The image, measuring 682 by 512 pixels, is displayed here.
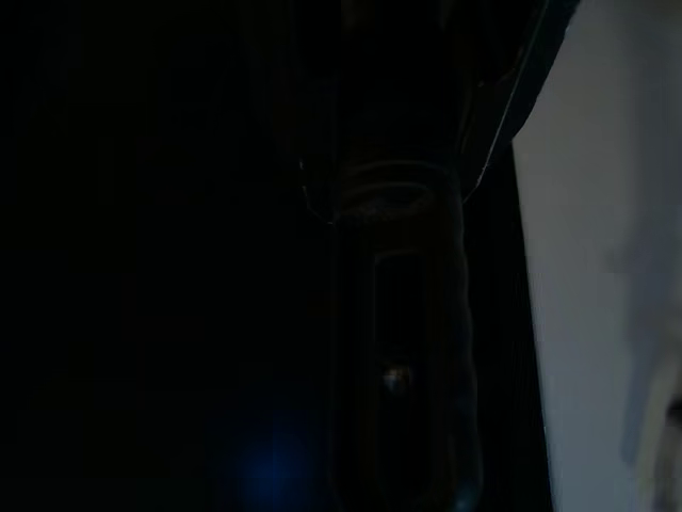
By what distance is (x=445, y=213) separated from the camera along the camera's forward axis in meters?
0.07

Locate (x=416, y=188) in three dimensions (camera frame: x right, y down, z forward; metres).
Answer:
(0.011, -0.012, 0.065)

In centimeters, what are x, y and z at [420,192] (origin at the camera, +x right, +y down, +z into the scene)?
(1.2, -1.1, 6.5)

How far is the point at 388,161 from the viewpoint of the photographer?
65 millimetres

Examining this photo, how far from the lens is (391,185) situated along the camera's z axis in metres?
0.07

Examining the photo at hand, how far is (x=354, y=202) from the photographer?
68 mm

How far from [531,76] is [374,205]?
31 mm

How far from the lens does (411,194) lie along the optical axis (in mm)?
65

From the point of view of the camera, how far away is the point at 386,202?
66 millimetres

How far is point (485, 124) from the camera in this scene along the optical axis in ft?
0.23

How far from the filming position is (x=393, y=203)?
0.07 meters

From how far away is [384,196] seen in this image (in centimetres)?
6.6

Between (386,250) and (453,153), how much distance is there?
0.063 feet

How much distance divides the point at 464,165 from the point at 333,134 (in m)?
0.02

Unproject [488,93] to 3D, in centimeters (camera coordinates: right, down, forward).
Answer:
(2.3, -2.7, 6.6)
